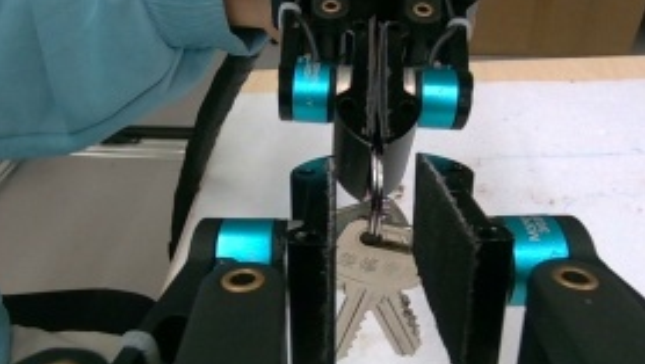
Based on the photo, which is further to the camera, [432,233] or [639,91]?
[639,91]

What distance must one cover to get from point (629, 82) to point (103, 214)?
1.315 meters

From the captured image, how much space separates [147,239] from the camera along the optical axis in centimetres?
133.8

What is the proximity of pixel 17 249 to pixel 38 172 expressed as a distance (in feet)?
1.093

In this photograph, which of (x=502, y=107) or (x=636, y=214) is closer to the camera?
(x=636, y=214)

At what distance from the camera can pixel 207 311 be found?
0.208 ft

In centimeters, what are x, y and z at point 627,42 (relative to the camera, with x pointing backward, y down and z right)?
(-180.4, -50.4, 110.3)

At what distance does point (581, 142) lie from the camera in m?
0.463

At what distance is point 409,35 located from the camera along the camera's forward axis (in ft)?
0.455

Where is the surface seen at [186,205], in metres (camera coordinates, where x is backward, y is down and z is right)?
(-0.448, 0.021, -0.120)

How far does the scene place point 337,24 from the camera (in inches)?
5.41

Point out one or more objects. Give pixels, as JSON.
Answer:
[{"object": "metal ring", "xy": [379, 175]}]

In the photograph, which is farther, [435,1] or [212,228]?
[435,1]

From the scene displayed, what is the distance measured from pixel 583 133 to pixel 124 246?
116.4 centimetres

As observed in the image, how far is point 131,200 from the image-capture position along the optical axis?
57.63 inches

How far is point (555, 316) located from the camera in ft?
0.205

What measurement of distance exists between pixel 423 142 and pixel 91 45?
304 millimetres

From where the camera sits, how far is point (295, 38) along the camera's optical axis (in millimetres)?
140
